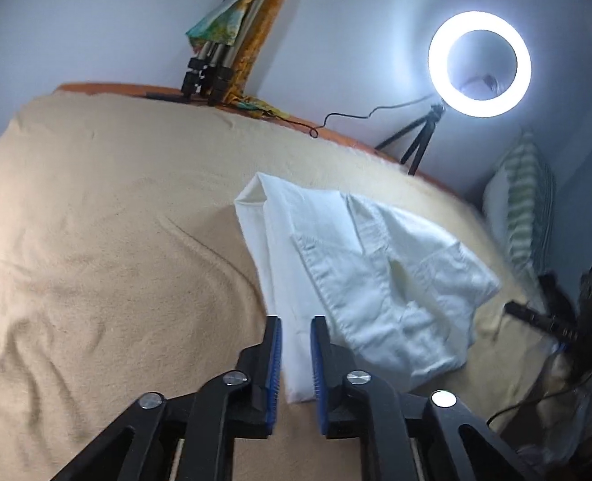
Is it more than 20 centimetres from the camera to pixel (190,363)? no
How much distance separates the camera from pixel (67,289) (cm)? 12.9 centimetres
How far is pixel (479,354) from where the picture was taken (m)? 0.268 metres
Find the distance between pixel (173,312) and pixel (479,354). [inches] 13.4 inches
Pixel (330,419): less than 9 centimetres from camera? yes
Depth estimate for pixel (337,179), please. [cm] 39.9 centimetres
